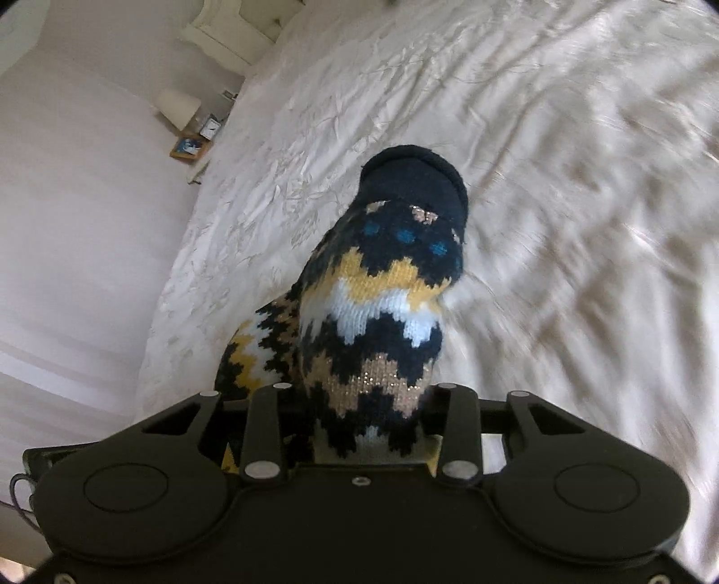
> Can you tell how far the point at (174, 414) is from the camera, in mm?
Roughly 76 millimetres.
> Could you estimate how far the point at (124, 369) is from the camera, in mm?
Roughly 1150 millimetres.
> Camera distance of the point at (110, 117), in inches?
Roughly 48.5 inches.
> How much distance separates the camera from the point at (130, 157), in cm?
Roughly 134.0 centimetres.
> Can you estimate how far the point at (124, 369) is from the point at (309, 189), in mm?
Roughly 1263 millimetres.
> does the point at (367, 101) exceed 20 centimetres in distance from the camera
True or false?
True.
